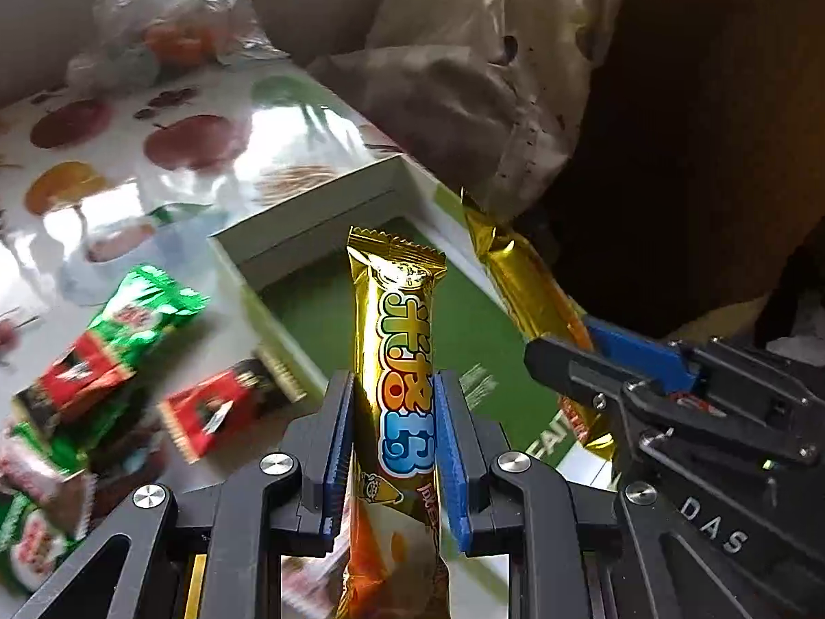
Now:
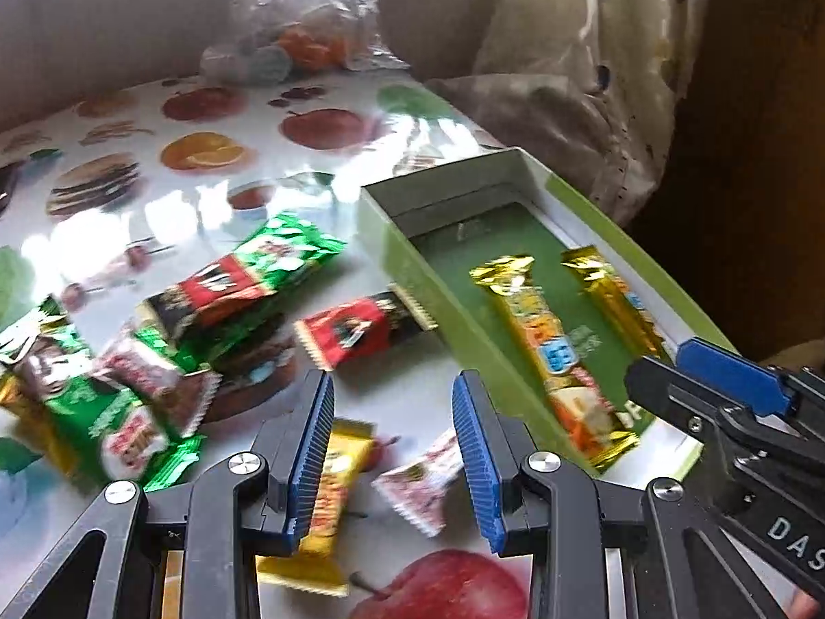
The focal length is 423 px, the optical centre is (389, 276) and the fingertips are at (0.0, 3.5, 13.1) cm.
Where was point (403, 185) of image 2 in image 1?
[256, 226]
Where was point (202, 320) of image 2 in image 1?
[68, 417]
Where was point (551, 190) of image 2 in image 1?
[438, 202]
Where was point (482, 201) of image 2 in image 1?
[360, 221]
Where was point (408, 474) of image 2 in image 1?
[289, 564]
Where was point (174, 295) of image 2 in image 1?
[37, 393]
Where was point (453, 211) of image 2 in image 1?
[325, 239]
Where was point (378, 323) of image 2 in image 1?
[240, 401]
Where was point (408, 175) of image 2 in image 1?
[265, 210]
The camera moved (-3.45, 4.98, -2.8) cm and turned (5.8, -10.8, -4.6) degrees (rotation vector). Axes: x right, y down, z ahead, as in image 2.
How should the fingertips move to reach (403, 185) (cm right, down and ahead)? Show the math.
In image 1: (256, 226)
Lens distortion: small
With the camera's turn undone = (256, 226) rotated by (-5.8, 10.8, 4.6) degrees = (343, 263)
Parallax in y = 263 - 185 = 78 px
Pixels from centre = 263 - 276 = -13 px
Depth = (focal length * move down - pixels from centre * move ahead) / parallax = (423 * 4.98 - (-13) * (-2.8)) / 78 = (2106.54 - 36.4) / 78 = 2070.14 / 78 = 26.5 cm
Right of the camera = (x - centre x) * depth / focal length = (403 - 389) * 26.5 / 423 = 0.9 cm
Down from the camera = (y - centre y) * depth / focal length = (185 - 276) * 26.5 / 423 = -5.7 cm
From the fingertips = (right, down, depth) - fingertips = (0.9, -5.7, 26.5) - (0.0, 3.5, 13.1) = (0.9, -9.2, 13.4) cm
Would closing now pinch that exact spot? no
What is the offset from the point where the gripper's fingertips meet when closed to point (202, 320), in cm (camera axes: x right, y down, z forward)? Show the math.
In image 1: (68, 417)
Lens distortion: too large to triangulate
Depth ≈ 19.8 cm
Right of the camera ≈ -9.4 cm
Down from the camera ≈ 2.2 cm
From the fingertips = (right, down, depth) - fingertips = (-9.4, 2.2, 19.8) - (0.0, 3.5, 13.1) = (-9.4, -1.3, 6.7) cm
Would closing now pinch that exact spot? no
